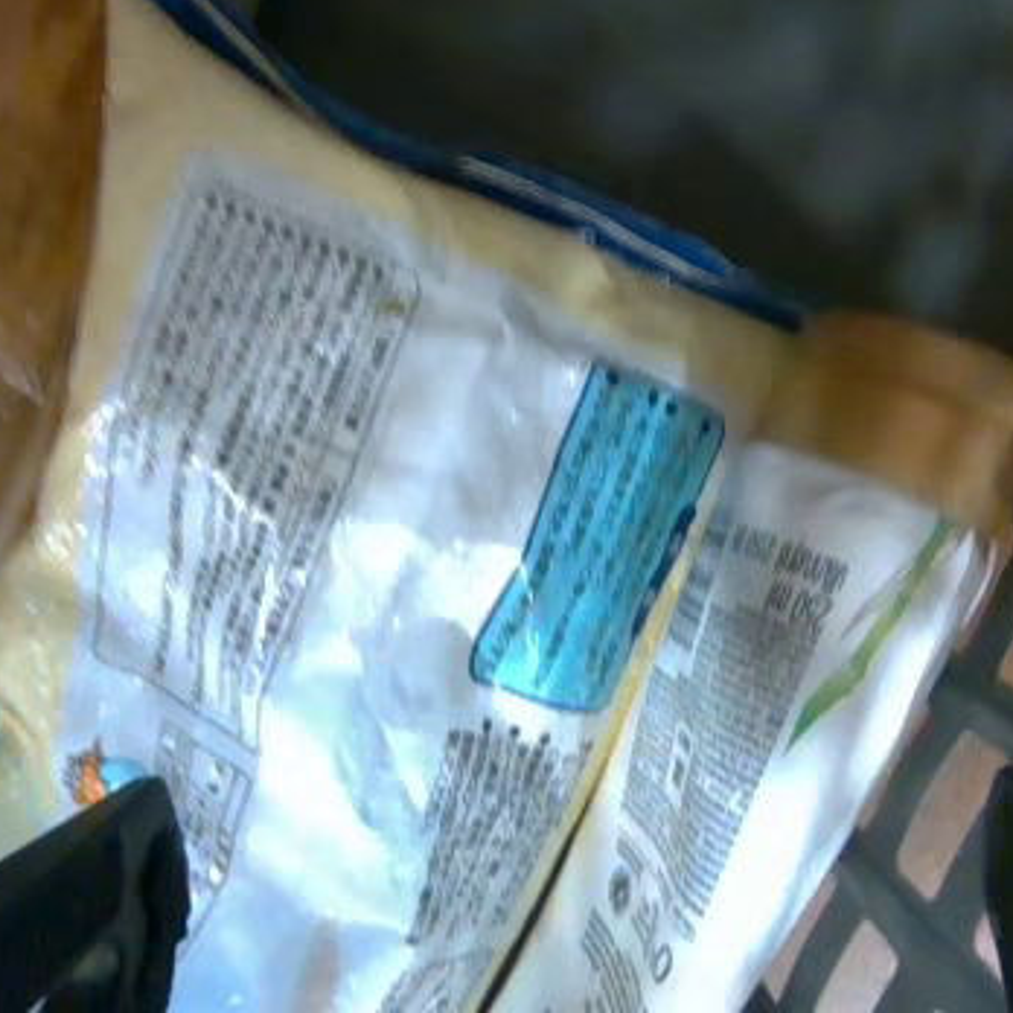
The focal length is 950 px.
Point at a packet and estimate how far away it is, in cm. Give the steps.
Pixel: (871, 487)
Endpoints: (664, 645), (895, 747)
Size in pixels = √((895 − 664)² + (747 − 645)²) = 253 px
Actual size ≈ 4.3 cm
Depth = focal length × actual size / size in pixels = 950 × 4.3 / 253 = 16.1 cm
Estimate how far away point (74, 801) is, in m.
0.163
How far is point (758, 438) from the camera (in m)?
0.170
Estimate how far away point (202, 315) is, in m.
0.140
